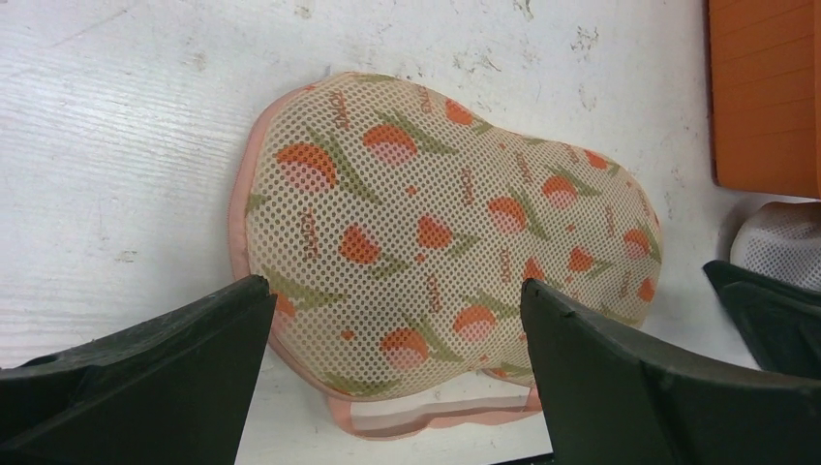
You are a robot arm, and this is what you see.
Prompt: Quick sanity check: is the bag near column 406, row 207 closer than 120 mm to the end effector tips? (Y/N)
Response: Y

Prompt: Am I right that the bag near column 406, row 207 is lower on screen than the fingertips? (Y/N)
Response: N

